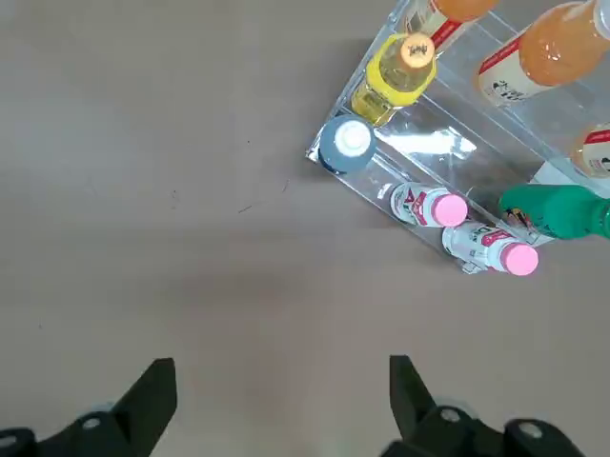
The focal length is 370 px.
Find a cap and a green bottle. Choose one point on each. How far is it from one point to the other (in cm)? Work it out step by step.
Cap: at (518, 257), depth ≈ 44.6 cm
Green bottle: at (562, 211), depth ≈ 41.2 cm
Difference across the image ≈ 6.2 cm
Depth difference = 44.6 − 41.2 = 3.4 cm
Distance = √(difference across the image² + depth difference²) = √(6.2² + 3.4²) = 7.1 cm
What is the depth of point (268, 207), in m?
0.644
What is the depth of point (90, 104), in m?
0.624
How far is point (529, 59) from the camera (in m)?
0.316
